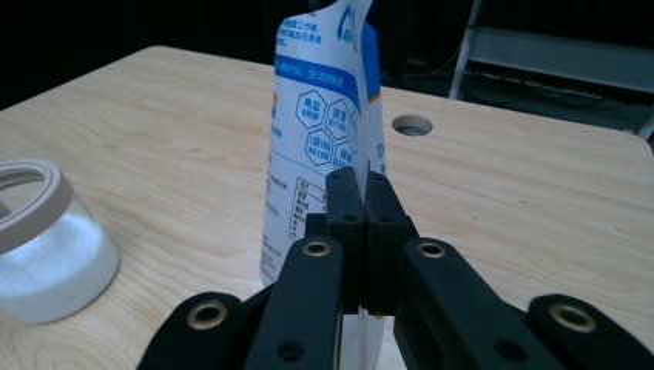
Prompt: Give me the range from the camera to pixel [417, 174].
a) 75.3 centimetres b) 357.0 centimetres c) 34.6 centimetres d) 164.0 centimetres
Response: c

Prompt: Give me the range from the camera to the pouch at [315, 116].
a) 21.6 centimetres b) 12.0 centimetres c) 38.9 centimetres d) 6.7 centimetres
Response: b

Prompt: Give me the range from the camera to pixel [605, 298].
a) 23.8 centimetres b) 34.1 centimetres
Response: a

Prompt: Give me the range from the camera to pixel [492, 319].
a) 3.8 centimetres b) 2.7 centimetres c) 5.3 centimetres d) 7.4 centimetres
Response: c

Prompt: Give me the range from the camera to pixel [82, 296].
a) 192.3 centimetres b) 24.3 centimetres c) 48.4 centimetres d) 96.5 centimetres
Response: b

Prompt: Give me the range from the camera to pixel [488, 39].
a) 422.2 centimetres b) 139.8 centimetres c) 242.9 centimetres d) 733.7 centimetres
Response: b

